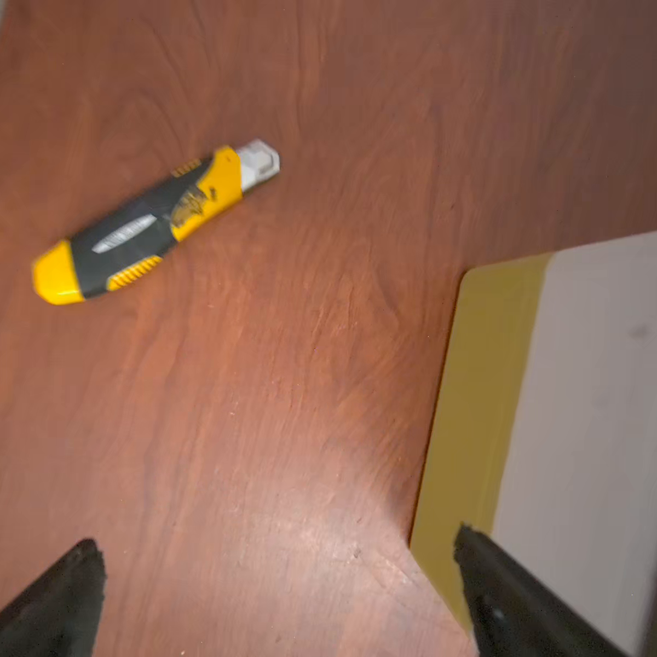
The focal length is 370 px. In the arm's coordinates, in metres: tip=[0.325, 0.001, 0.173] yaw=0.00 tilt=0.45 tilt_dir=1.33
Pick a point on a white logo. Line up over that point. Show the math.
White logo: pixel (137, 224)
Spot straight below the gripper: (258, 411)
Offset right in the image ≈ -0.070 m
Offset up in the image ≈ 0.110 m
Image right, in the arm's axes = (cos(yaw), sin(yaw)) = (cos(0.00), sin(0.00)) = (1.000, 0.000)
Image up, in the arm's axes = (-sin(yaw), cos(yaw)) = (0.000, 1.000)
Move = offset right × image right + offset up × image up = -0.070 × (1.000, 0.000) + 0.110 × (0.000, 1.000) = (-0.070, 0.110) m
Goal = tip + move = (0.325, 0.001) + (-0.070, 0.110) = (0.255, 0.111) m
Length of the move = √((-0.070)² + 0.110²) = 0.130 m
Lined up already (within 0.02 m)? 0.130 ≥ 0.02, so no
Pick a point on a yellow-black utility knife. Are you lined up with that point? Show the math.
Yellow-black utility knife: pixel (93, 263)
Spot straight below the gripper: (258, 411)
Offset right in the image ≈ -0.095 m
Offset up in the image ≈ 0.089 m
Image right, in the arm's axes = (cos(yaw), sin(yaw)) = (cos(0.00), sin(0.00)) = (1.000, 0.000)
Image up, in the arm's axes = (-sin(yaw), cos(yaw)) = (0.000, 1.000)
Move = offset right × image right + offset up × image up = -0.095 × (1.000, 0.000) + 0.089 × (0.000, 1.000) = (-0.095, 0.089) m
Goal = tip + move = (0.325, 0.001) + (-0.095, 0.089) = (0.230, 0.090) m
Length of the move = √((-0.095)² + 0.089²) = 0.130 m
Lined up (within 0.02 m)? 0.130 ≥ 0.02, so no
